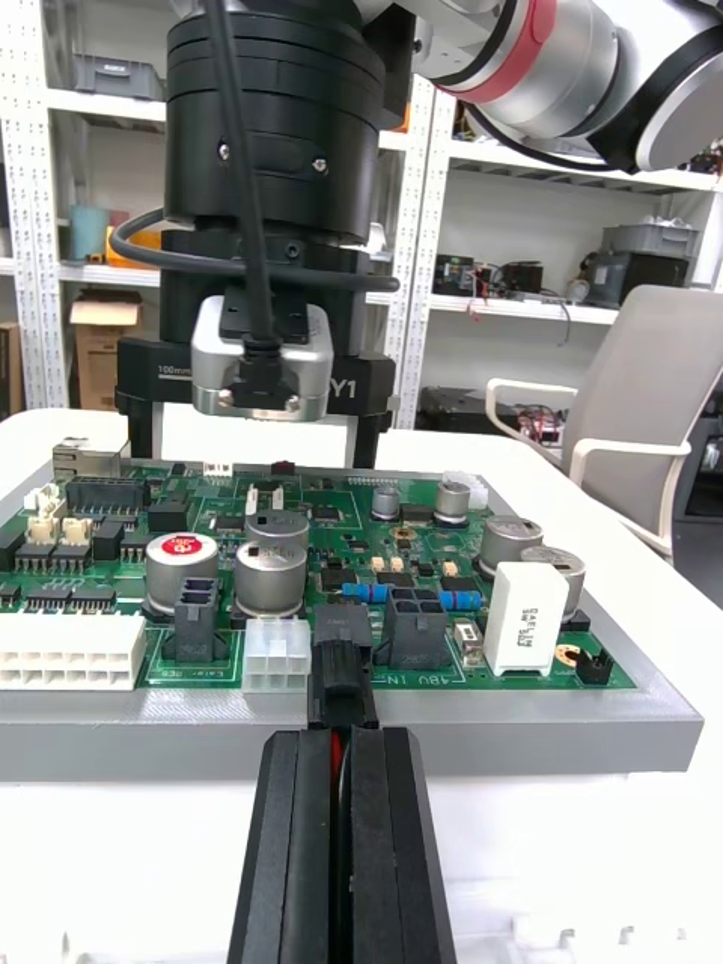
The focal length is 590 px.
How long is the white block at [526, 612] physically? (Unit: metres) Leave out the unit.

0.029

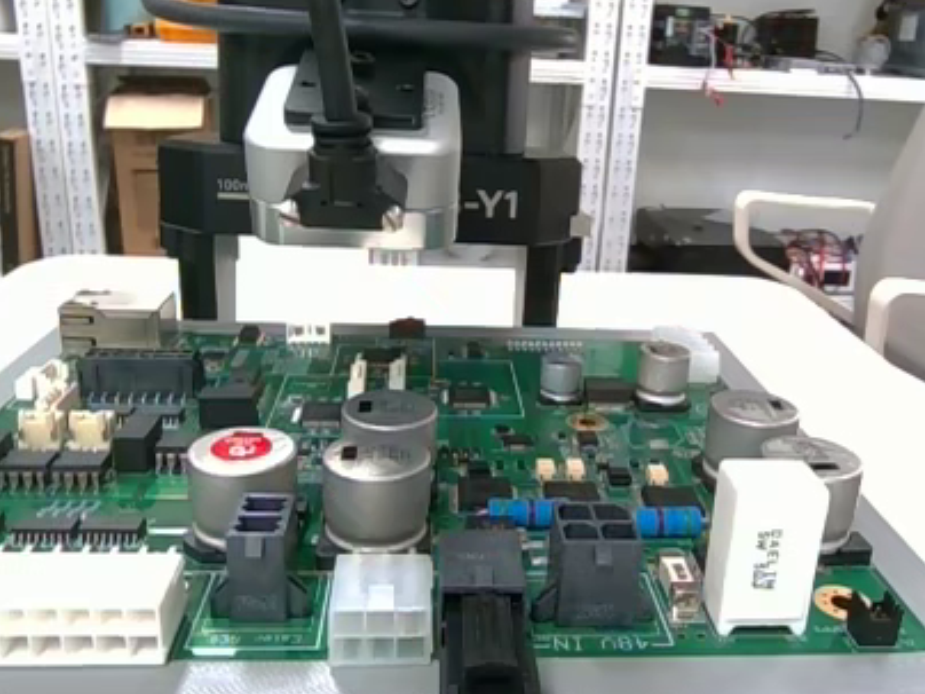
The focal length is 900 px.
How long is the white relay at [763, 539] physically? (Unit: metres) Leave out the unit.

0.029

